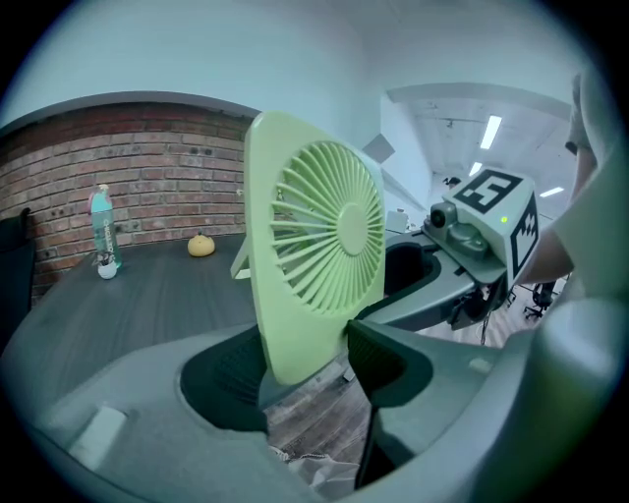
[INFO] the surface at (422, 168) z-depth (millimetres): 2976
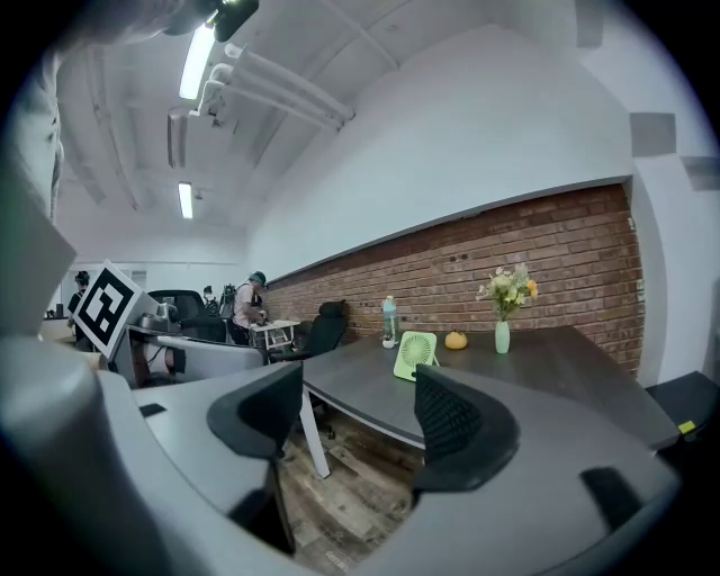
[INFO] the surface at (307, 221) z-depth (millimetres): 1820
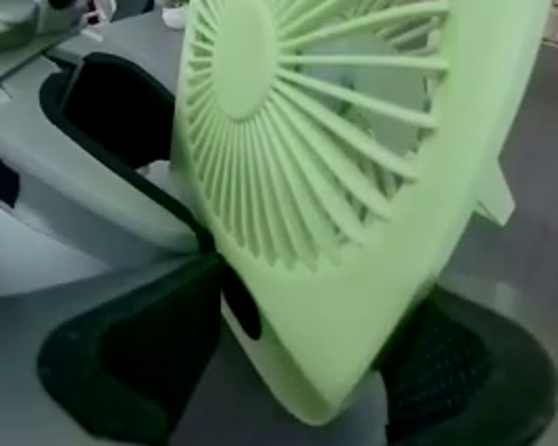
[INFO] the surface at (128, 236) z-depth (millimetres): 101
